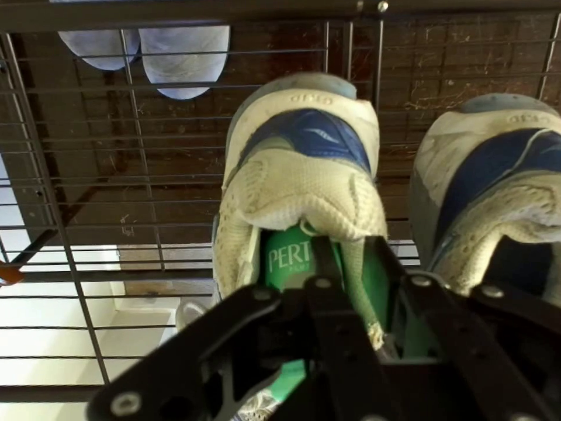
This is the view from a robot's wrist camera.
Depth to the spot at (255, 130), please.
232mm
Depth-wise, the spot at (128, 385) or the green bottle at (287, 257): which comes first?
the spot at (128, 385)
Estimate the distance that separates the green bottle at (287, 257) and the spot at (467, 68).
490mm
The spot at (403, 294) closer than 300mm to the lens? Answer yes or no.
yes
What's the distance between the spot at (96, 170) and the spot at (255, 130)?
472mm
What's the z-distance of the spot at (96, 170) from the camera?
627mm
